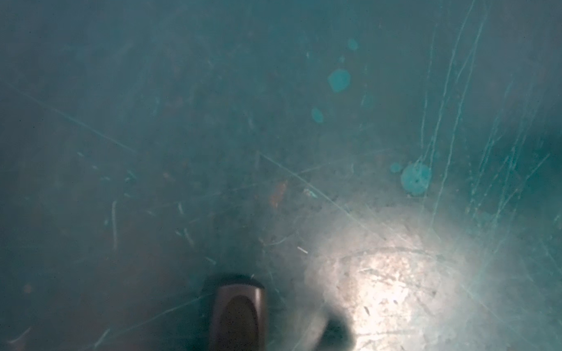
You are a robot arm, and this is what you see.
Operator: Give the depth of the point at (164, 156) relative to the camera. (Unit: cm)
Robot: Approximately 10 cm
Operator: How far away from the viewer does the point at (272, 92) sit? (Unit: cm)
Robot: Approximately 10 cm
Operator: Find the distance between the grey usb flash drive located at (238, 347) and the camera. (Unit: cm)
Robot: Approximately 9 cm
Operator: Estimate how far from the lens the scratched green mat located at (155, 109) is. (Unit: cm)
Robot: Approximately 10 cm
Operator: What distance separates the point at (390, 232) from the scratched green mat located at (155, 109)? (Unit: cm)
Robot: Approximately 9 cm
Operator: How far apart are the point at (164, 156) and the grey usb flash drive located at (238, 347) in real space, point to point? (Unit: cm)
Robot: Approximately 6 cm
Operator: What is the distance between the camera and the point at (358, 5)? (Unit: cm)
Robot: Approximately 10 cm
